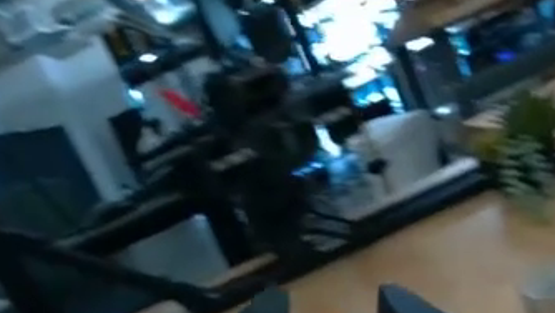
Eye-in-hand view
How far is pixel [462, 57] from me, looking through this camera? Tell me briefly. 2.509 m or so.
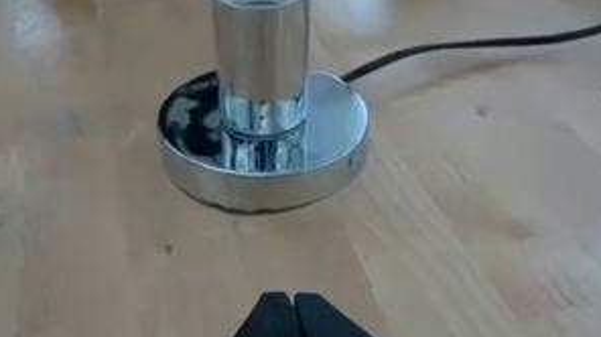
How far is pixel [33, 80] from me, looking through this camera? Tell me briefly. 0.371 m or so.
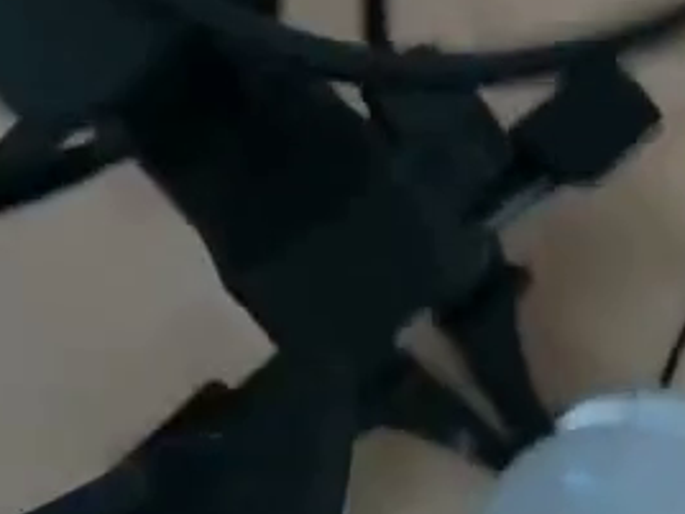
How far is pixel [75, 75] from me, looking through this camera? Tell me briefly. 0.155 m or so.
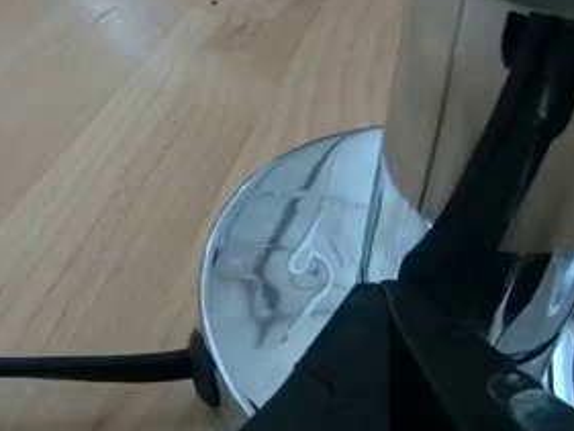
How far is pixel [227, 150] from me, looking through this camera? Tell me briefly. 0.179 m or so.
